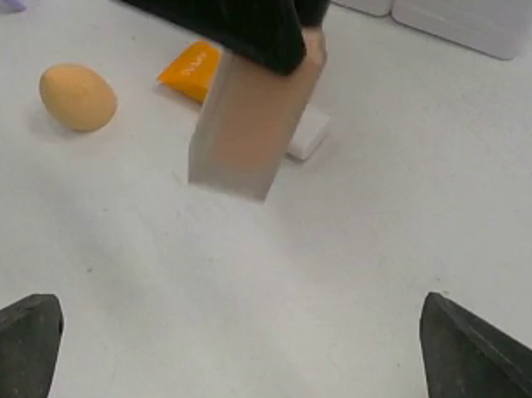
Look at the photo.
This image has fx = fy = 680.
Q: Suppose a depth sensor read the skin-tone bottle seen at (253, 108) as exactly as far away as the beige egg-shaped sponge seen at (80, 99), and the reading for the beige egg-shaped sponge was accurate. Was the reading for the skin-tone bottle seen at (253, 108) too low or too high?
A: Too high
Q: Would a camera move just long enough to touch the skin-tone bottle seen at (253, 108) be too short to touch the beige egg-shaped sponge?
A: Yes
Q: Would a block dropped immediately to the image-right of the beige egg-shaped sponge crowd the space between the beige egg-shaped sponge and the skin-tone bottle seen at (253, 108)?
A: Yes
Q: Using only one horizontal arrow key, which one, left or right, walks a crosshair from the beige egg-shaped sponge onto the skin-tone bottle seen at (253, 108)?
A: Right
